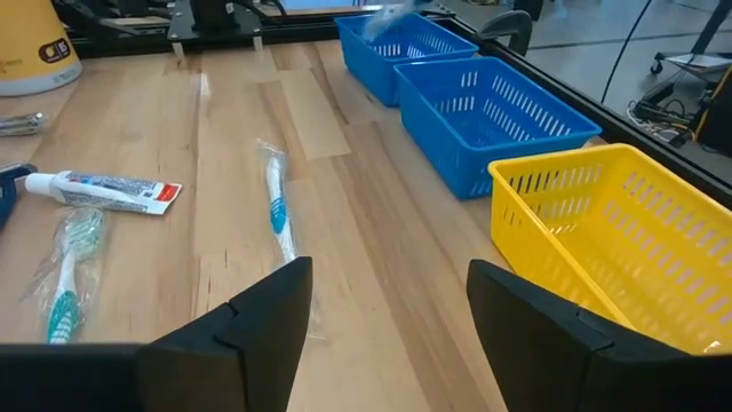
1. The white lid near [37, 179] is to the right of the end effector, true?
No.
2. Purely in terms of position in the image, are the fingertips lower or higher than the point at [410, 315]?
Higher.
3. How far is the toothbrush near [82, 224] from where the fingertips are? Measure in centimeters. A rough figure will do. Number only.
24
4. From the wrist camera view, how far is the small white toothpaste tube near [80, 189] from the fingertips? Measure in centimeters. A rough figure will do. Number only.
27
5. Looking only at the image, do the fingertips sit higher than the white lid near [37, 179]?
No.
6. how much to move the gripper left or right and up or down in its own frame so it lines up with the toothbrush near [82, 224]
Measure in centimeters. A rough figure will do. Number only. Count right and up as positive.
(-19, -4)
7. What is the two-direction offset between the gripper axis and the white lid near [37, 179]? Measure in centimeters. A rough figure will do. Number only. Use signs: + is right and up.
(-25, -2)
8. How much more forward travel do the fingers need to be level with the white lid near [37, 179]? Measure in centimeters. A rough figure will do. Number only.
17
